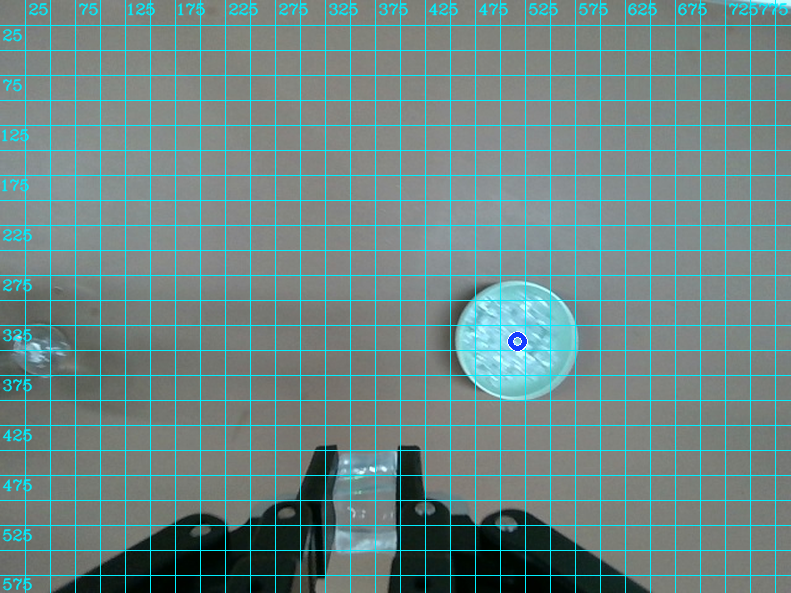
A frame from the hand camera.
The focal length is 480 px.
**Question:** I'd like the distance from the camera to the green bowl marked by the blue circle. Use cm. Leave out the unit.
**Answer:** 56.2

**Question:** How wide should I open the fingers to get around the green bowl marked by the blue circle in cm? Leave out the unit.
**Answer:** 13.9

